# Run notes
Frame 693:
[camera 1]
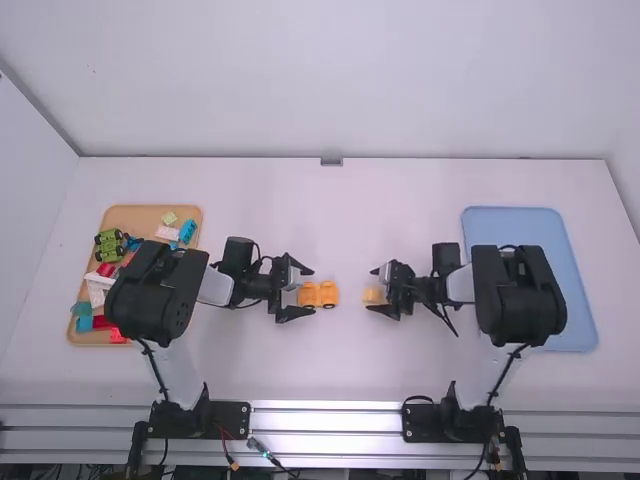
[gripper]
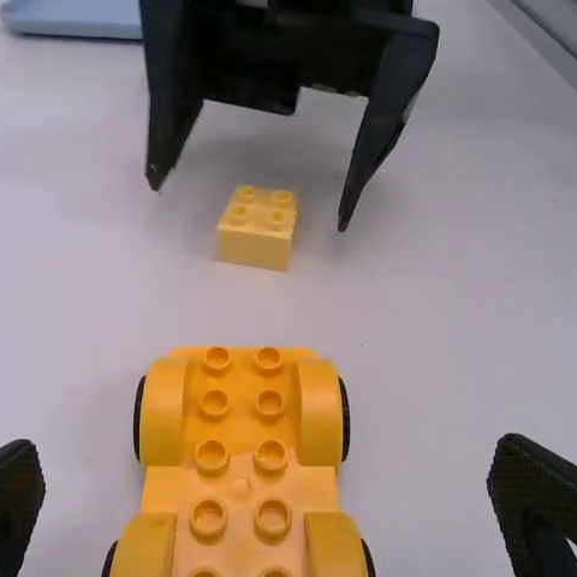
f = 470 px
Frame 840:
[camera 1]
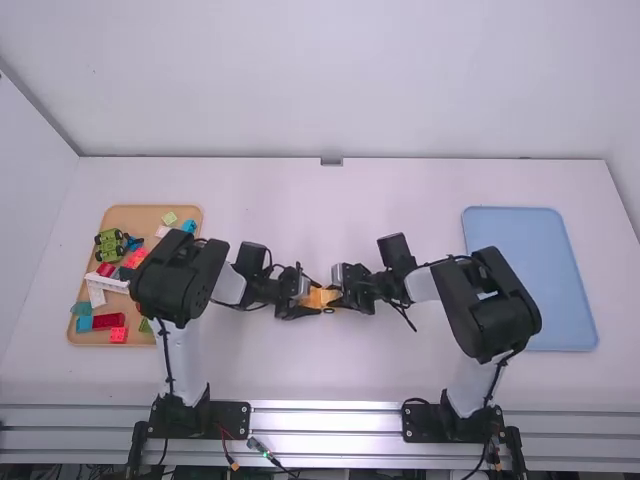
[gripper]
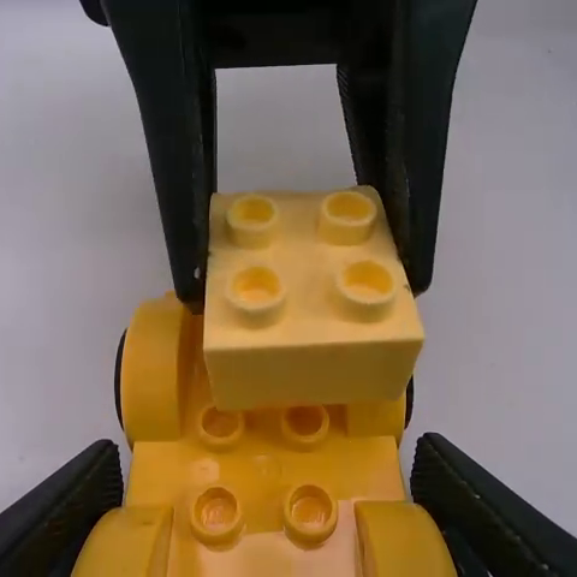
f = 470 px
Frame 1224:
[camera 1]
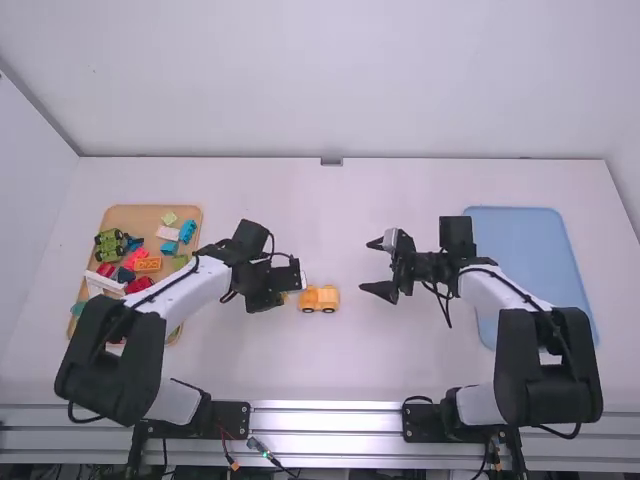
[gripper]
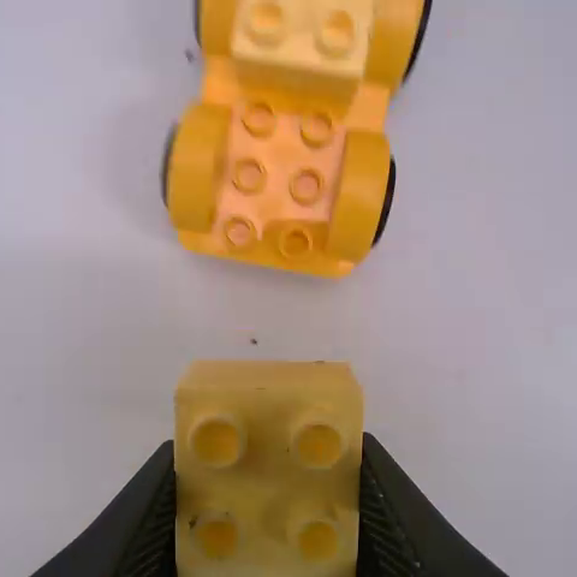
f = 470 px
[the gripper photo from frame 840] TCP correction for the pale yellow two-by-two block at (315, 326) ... right by 1 centimeter; up by 4 centimeters
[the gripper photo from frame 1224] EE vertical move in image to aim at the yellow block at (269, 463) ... up
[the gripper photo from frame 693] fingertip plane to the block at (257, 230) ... 12 centimeters
